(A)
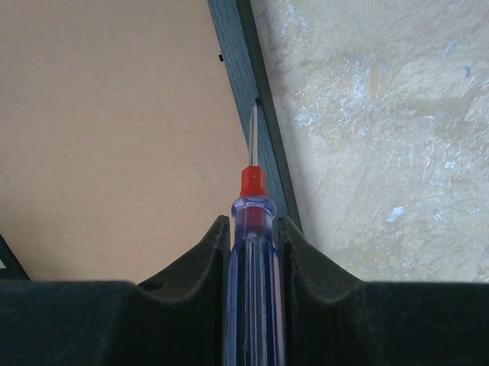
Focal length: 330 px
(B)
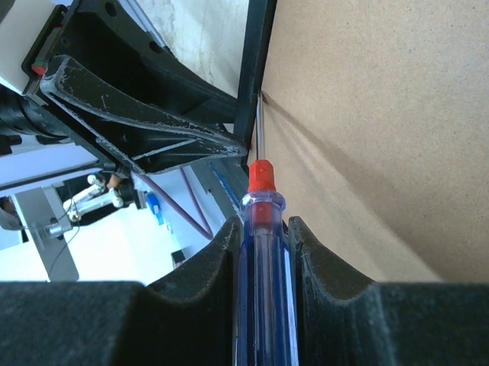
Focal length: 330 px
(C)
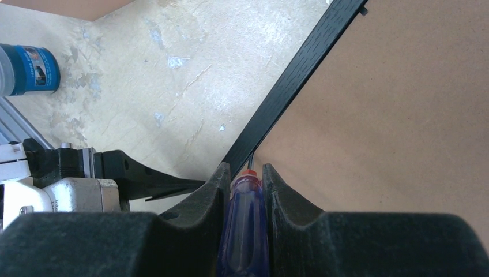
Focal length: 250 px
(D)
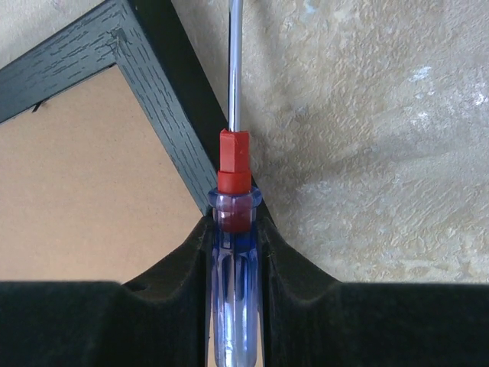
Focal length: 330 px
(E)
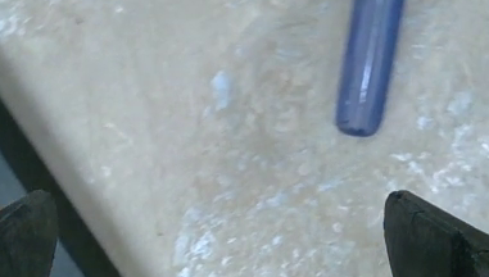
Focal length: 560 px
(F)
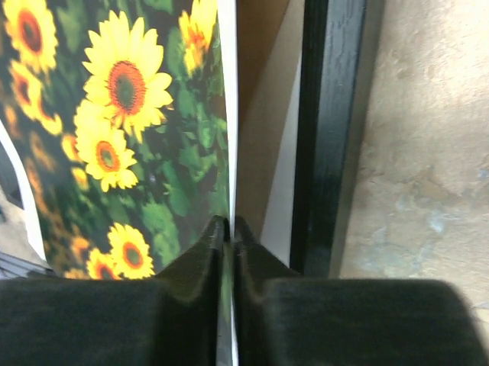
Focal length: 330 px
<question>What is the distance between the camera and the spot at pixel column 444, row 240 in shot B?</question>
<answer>about 11.6 cm</answer>
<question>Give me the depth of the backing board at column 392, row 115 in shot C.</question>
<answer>about 18.5 cm</answer>
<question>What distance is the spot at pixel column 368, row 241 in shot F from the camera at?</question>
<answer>about 16.0 cm</answer>
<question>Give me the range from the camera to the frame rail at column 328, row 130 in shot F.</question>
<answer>about 13.0 cm</answer>
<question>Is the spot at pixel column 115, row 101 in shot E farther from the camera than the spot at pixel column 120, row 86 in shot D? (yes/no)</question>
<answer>yes</answer>
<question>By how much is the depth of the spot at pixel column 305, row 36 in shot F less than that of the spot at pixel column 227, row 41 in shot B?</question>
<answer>13.8 cm</answer>
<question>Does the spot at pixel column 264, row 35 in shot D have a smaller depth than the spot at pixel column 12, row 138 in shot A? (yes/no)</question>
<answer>yes</answer>
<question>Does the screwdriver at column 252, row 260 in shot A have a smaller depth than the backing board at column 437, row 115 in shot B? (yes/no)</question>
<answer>no</answer>
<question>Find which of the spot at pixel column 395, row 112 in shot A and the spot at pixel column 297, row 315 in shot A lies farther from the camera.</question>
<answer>the spot at pixel column 395, row 112 in shot A</answer>
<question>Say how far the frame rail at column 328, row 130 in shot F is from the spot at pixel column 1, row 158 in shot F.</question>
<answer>about 32.4 cm</answer>
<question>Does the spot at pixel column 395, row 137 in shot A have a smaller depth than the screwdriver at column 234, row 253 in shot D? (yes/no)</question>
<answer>no</answer>
